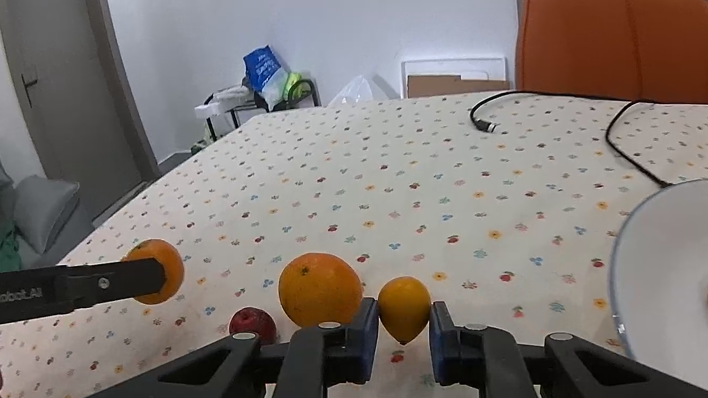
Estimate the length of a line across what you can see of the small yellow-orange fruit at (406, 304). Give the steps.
Physical span ≈ 2.0 cm
Edges: (384, 327), (425, 286)
Apparent span = √((425 - 384)² + (327 - 286)²) = 58 px
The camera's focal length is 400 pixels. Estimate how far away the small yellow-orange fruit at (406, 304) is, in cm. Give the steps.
Depth = focal length × physical span / apparent span = 400 × 2.0 / 58 = 13.8 cm
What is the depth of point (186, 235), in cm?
30.5
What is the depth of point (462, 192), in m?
0.295
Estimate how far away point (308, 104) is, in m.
1.923
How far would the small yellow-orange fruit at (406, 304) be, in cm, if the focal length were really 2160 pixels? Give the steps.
Depth = focal length × physical span / apparent span = 2160 × 2.0 / 58 = 74.5 cm
